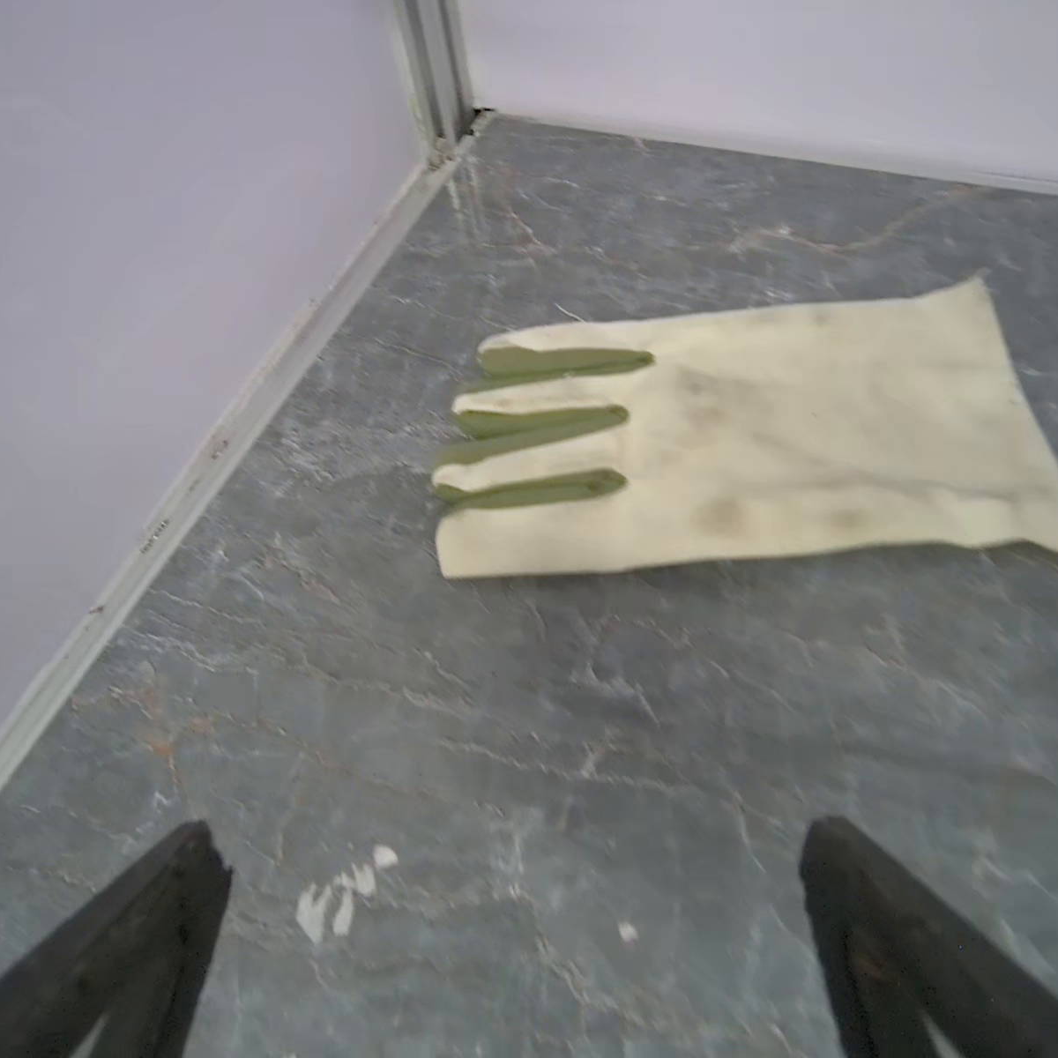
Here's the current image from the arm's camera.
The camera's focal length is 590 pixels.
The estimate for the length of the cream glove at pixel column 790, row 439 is 25 cm.
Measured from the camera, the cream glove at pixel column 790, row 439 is 26 cm away.
